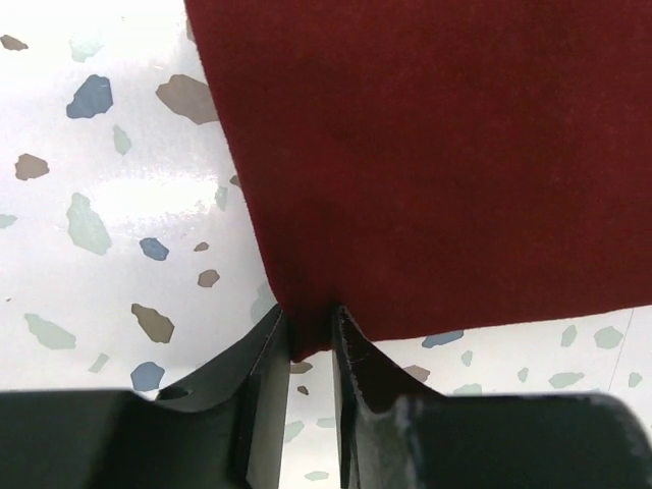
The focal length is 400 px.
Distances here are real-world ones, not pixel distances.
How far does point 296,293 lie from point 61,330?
8.7 cm

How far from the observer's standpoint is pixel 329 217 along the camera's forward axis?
0.133 meters

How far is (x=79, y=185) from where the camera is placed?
0.405 ft

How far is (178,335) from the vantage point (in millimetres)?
150

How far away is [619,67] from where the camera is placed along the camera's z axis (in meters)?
0.121

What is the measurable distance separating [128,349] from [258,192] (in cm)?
8.1

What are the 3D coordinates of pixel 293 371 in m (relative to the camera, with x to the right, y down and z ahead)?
(-0.016, 0.051, 0.164)

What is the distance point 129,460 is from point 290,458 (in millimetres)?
172

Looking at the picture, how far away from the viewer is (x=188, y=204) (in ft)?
0.427

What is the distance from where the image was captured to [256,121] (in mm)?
119

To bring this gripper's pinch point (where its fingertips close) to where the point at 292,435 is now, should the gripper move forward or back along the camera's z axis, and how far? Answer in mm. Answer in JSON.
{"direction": "forward", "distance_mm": 31}

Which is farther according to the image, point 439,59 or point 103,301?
point 103,301

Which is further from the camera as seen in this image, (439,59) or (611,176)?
(611,176)

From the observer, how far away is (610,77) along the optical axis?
0.122m

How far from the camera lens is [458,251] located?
0.142 metres

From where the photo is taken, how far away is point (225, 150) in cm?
12.4

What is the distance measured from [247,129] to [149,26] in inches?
1.46

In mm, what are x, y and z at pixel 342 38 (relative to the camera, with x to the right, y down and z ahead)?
(3, -59, 111)

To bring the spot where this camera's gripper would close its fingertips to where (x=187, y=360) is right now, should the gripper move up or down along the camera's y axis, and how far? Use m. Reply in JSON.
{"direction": "down", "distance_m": 0.020}

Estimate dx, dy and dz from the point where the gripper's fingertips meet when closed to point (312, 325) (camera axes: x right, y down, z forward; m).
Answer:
(0.000, 0.005, 0.002)

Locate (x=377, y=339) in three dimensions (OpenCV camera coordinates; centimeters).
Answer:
(1.8, 3.6, 15.7)

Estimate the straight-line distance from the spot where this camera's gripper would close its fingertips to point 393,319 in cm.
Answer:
3.2

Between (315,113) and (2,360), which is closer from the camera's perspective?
(315,113)

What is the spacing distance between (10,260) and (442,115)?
148 mm

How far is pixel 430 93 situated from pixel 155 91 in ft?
0.267
